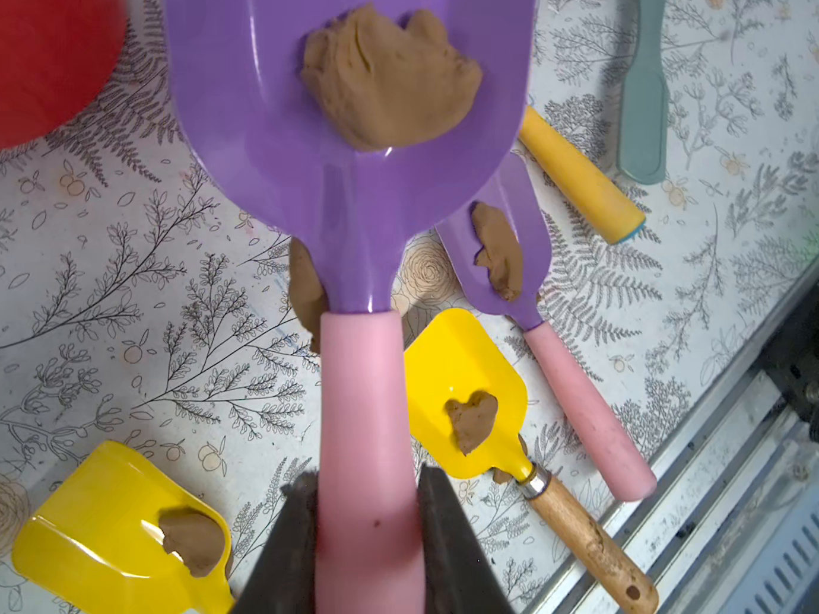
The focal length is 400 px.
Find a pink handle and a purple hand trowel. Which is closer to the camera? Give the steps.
Pink handle: at (367, 560), depth ≈ 7.3 cm
Purple hand trowel: at (510, 192), depth ≈ 25.4 cm
Compare the depths: 7.3 < 25.4
Closer: pink handle
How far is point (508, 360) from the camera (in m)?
0.23
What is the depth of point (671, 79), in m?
0.31
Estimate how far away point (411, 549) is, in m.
0.07
